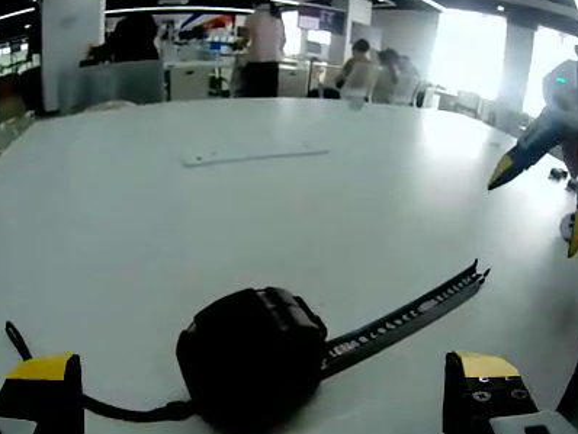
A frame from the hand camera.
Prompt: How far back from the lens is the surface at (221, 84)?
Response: 304.9cm.

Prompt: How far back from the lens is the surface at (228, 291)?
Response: 26.9cm.

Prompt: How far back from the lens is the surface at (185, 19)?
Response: 489.9cm.

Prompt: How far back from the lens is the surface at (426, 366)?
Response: 21.3cm.

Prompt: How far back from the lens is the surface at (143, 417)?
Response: 15.2cm.

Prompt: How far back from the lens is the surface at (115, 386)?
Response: 16.8cm.

